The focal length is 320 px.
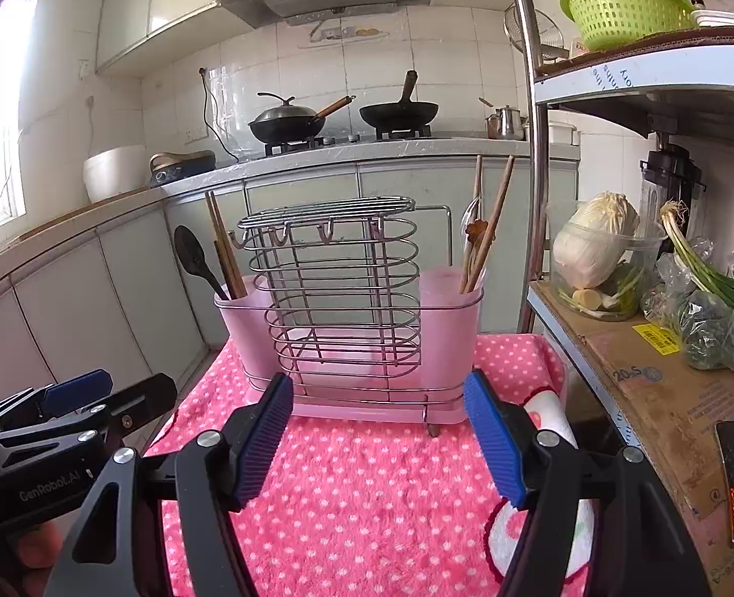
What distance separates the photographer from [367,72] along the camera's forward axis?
4.089 ft

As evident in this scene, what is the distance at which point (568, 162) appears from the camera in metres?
0.866

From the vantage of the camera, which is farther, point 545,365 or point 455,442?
point 545,365

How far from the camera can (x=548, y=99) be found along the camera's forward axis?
38.3 centimetres

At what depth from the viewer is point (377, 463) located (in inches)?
11.76

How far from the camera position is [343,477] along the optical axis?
0.939 ft

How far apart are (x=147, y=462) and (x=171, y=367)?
1.234 meters

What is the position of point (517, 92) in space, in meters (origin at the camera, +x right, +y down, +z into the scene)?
(0.742, -1.032, 1.210)

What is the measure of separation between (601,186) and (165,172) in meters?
1.548

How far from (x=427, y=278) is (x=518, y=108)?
1511 millimetres

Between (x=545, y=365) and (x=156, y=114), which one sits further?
(x=156, y=114)

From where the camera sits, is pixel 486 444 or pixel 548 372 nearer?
pixel 486 444

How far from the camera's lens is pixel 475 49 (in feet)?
3.729

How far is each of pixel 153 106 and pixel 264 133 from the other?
101.2 centimetres

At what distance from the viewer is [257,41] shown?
45.85 inches

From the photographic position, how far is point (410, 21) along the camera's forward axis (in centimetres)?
109.8

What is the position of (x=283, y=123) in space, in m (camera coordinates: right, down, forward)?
(-0.331, -0.675, 1.070)

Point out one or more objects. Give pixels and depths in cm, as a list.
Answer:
- black spoon (195,258): 27.9 cm
